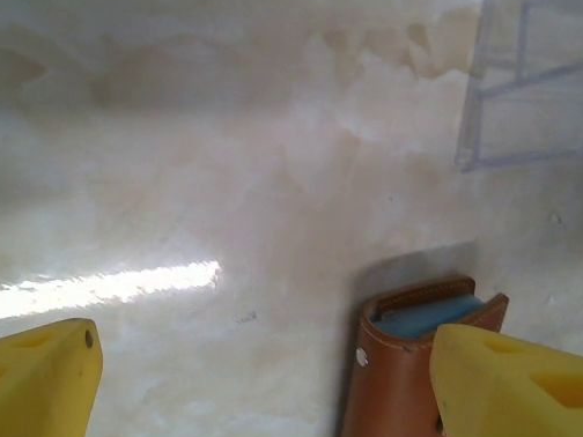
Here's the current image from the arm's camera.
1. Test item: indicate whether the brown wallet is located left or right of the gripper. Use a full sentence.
To center on the brown wallet, the arm must translate right.
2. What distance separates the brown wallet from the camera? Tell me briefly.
The depth at the brown wallet is 177 mm.
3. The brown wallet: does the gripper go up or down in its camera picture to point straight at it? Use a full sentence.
Per the wrist feed, pointing the jaws at the brown wallet needs a move down.
